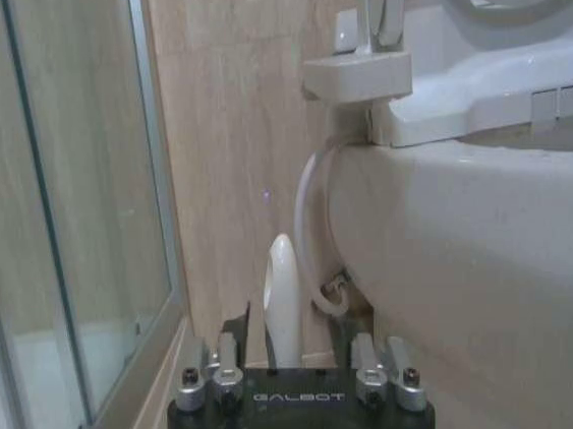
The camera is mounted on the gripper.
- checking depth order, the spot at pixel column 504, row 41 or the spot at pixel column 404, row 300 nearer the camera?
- The spot at pixel column 404, row 300.
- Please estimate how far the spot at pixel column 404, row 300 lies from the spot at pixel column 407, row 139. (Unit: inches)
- 5.1 in.
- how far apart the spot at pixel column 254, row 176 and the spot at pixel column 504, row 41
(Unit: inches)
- 18.3 in.
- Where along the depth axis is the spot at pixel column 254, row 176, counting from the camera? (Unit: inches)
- 28.3 in.
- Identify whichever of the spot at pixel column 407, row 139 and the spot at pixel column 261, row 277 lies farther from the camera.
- The spot at pixel column 261, row 277.
